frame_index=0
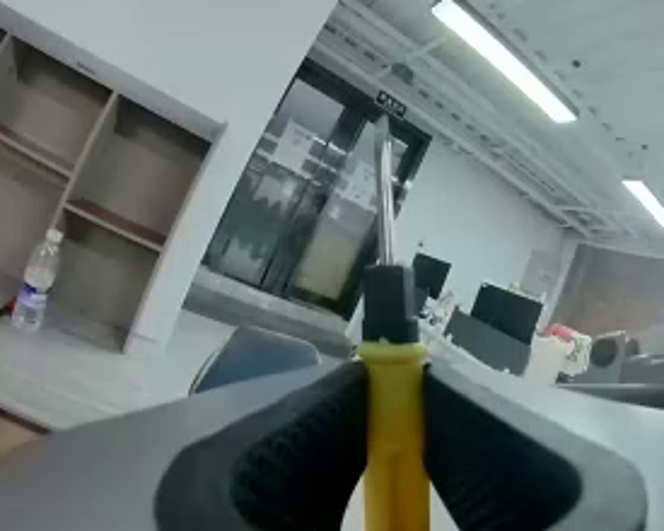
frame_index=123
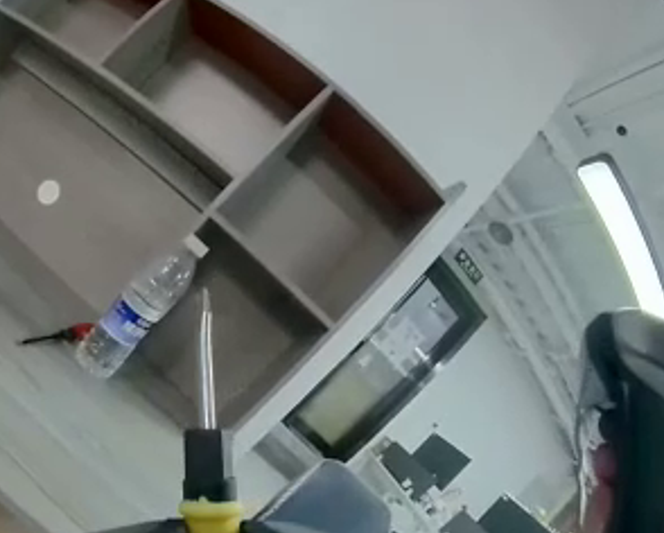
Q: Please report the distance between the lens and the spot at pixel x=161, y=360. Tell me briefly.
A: 54 cm, roughly.
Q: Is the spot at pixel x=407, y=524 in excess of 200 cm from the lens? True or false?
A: True.
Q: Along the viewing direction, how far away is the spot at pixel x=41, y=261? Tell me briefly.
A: The spot at pixel x=41, y=261 sits about 49 cm away.
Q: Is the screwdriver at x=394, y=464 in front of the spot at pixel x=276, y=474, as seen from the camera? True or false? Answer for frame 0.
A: False.
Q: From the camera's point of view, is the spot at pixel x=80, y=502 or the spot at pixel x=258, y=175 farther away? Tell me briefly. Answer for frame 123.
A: The spot at pixel x=258, y=175, I'd say.
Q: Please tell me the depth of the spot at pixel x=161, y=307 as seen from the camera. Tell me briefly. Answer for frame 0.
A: Roughly 95 cm.
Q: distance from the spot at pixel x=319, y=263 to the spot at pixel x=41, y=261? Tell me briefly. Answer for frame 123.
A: 52 cm or so.
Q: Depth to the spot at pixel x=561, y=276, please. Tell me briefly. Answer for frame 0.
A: Its depth is about 467 cm.
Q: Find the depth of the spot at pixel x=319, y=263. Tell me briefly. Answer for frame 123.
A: About 64 cm.
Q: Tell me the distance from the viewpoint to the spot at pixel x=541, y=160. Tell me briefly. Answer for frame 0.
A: About 308 cm.
